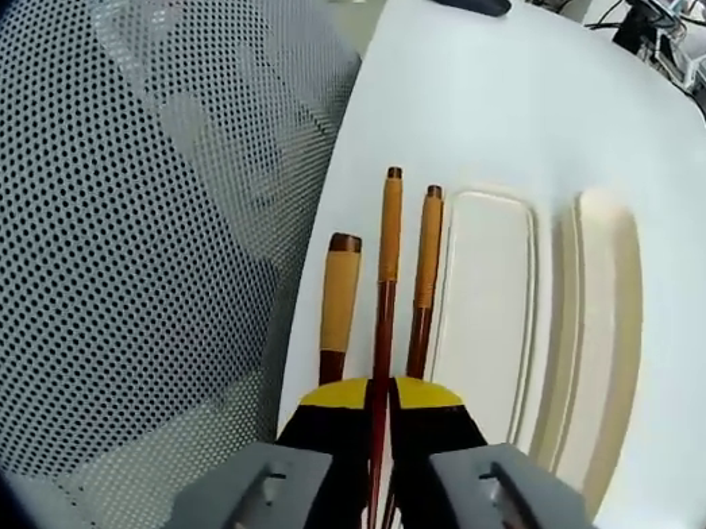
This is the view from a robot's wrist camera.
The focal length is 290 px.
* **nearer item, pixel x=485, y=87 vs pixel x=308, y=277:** Pixel x=308, y=277
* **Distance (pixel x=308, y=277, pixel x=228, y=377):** 69 millimetres
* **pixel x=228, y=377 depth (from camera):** 131 millimetres
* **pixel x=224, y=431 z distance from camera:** 124 millimetres
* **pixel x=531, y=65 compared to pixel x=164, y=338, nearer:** Pixel x=164, y=338
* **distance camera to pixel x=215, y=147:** 110 millimetres
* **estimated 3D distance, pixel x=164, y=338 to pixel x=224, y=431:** 64 millimetres
